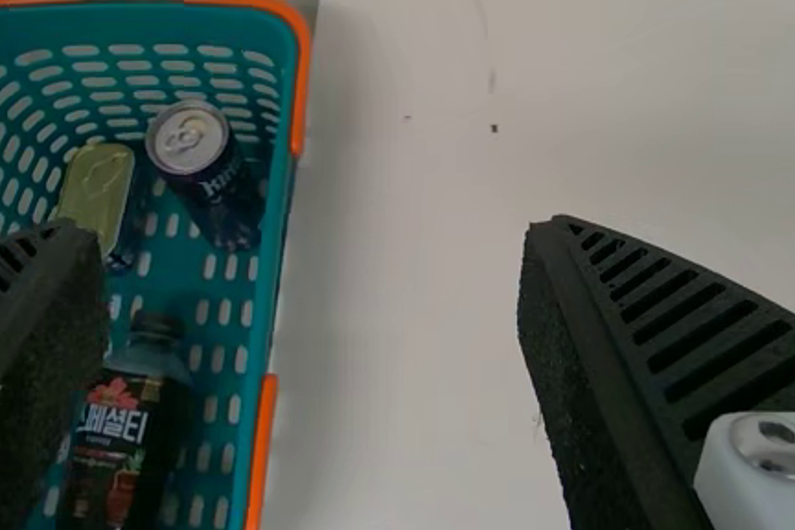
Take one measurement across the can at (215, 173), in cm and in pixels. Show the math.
Real span ≈ 5.0 cm
Endpoints: (181, 197), (242, 155)
Span in pixels = √((242 − 181)² + (197 − 155)²) = 74 px
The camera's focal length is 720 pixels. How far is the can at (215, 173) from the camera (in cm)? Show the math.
Distance from the camera = focal length × real span ÷ span in pixels = 720 × 5.0 ÷ 74 = 48.6 cm
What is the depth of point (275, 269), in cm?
38.0
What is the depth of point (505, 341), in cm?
41.5
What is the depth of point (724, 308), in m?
0.09
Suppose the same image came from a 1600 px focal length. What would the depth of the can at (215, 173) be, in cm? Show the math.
Distance from the camera = focal length × real span ÷ span in pixels = 1600 × 5.0 ÷ 74 = 108.1 cm
